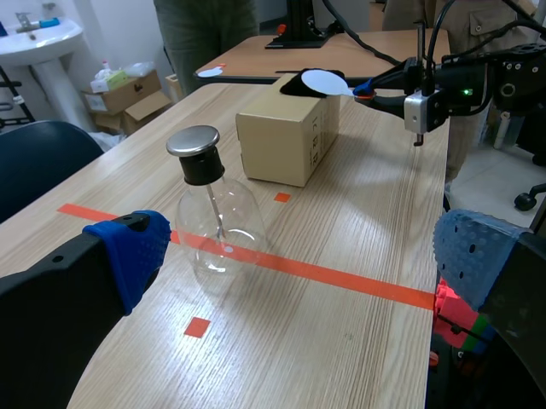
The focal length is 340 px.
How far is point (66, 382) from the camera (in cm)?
7.3
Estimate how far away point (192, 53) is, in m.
1.307
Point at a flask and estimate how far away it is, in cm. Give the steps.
Position in the image: (220, 230)
Opposite edges: (189, 128), (234, 273)
Size in the image = sqrt((234 - 189)^2 + (273 - 128)^2) = 152 px
True size ≈ 16.1 cm
Distance from the camera = focal length * true size / size in the image = 340 * 16.1 / 152 = 36.0 cm
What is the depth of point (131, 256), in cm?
9.3
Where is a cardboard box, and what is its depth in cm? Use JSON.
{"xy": [287, 132], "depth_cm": 44.0}
